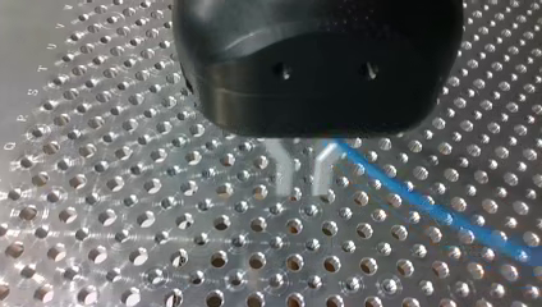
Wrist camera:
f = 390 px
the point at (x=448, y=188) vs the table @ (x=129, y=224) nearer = The table @ (x=129, y=224)
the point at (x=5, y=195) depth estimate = 21 centimetres
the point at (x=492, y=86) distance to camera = 29 centimetres
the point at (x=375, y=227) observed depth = 22 centimetres
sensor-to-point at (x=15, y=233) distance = 20 centimetres
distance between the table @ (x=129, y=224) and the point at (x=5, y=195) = 7 centimetres
